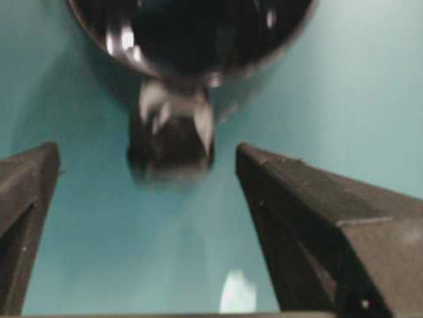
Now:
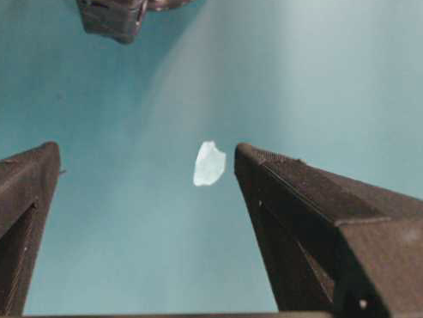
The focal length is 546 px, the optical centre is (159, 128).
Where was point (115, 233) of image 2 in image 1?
out of view
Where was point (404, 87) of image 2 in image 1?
out of view
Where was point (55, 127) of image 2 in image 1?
[54, 255]
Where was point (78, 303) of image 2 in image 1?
out of view
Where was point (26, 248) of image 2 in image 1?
on the gripper
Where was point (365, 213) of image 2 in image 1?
on the gripper
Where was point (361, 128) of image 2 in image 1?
hidden
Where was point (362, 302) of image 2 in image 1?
on the gripper
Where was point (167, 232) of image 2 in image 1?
out of view
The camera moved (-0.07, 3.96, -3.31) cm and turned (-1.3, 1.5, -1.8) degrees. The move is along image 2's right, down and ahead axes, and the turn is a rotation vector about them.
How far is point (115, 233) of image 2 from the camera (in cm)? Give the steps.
In image 1: out of view, so can't triangulate
Estimated depth ≈ 21.8 cm
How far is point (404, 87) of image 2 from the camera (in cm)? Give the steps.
In image 1: out of view, so can't triangulate
Estimated depth ≈ 23.3 cm
